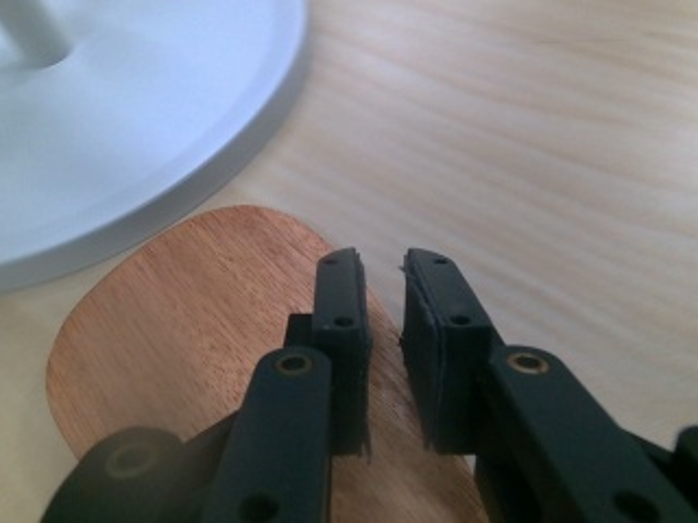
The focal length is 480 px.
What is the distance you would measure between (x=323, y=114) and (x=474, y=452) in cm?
12.5

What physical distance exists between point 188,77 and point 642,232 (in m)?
0.152

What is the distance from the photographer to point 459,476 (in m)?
0.081

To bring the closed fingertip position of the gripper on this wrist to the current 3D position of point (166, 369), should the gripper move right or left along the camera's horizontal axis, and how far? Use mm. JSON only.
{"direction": "left", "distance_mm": 48}

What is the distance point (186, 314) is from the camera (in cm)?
10.7

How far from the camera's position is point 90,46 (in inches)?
7.21

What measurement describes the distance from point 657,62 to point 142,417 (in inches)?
7.40

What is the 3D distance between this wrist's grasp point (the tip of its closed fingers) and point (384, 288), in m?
0.011

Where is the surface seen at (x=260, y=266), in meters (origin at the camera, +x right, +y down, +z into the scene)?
(-0.021, 0.001, 0.112)

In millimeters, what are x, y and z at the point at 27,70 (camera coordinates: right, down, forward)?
(-126, -74, 181)

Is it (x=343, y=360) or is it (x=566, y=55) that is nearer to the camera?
(x=343, y=360)

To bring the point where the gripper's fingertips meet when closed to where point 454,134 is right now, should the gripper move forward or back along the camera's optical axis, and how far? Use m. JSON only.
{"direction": "forward", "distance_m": 0.041}

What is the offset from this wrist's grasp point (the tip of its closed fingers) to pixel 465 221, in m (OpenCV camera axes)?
(0.026, -0.018, 0.022)

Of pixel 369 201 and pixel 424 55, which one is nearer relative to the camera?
pixel 369 201

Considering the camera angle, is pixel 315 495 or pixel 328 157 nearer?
pixel 315 495

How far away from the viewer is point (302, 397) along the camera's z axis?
0.196 feet

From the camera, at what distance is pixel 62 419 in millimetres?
113

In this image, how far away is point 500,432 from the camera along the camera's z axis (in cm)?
6.5

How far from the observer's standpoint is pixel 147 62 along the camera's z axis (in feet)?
0.569

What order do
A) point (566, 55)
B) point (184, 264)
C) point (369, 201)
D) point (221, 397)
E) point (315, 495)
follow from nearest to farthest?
point (315, 495), point (221, 397), point (184, 264), point (369, 201), point (566, 55)

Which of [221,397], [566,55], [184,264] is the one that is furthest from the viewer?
[566,55]

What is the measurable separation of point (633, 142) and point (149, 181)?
0.146m

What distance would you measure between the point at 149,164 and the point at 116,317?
56 mm

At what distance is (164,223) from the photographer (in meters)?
0.143

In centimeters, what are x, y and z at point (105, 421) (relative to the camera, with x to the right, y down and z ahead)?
(-5.5, 3.6, 10.5)

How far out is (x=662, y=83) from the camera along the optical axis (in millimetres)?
155

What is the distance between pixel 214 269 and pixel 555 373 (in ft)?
0.257
